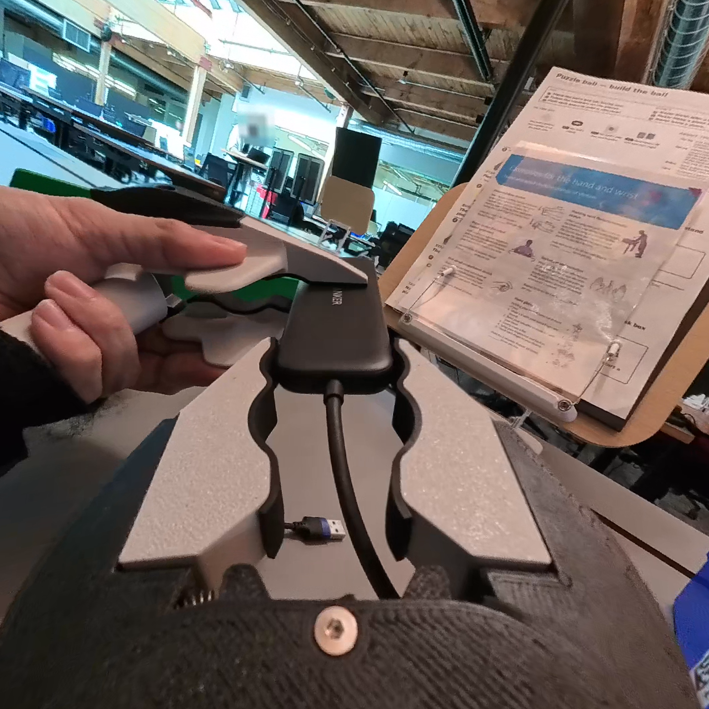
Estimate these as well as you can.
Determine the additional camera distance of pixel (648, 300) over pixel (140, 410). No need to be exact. 14 cm
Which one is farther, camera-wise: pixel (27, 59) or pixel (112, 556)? pixel (27, 59)
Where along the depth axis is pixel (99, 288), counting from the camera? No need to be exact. 15 cm
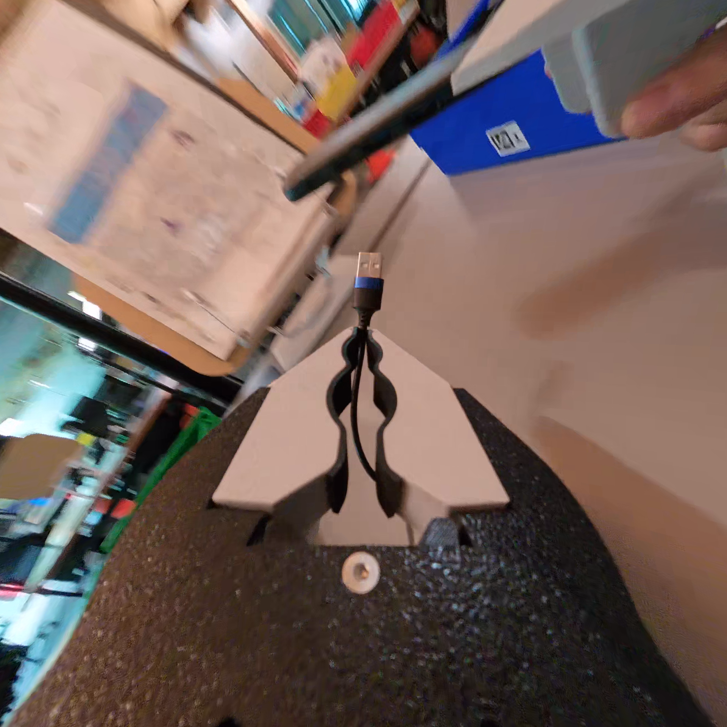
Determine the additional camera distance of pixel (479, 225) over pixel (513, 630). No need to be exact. 28 cm
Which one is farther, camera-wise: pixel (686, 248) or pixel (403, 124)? pixel (686, 248)
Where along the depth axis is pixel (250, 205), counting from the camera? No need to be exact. 39 cm
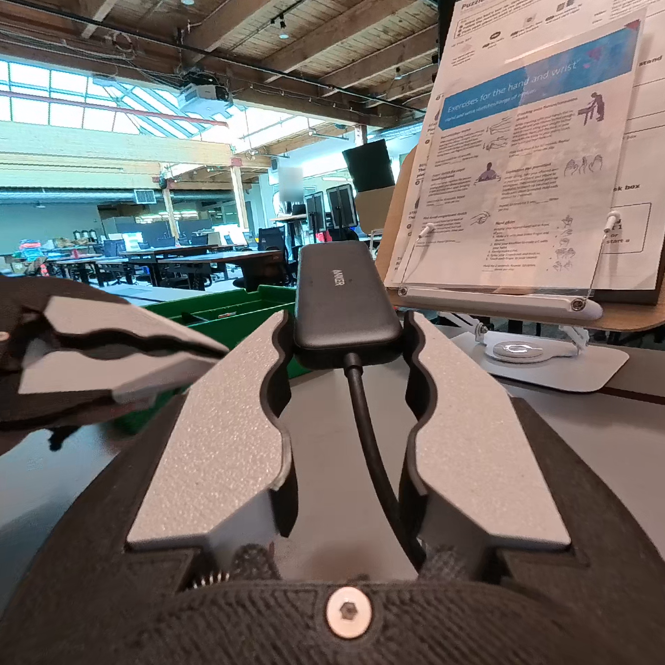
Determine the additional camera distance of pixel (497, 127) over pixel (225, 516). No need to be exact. 38 cm
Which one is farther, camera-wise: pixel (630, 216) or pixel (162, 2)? pixel (162, 2)
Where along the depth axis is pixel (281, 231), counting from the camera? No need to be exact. 456 cm
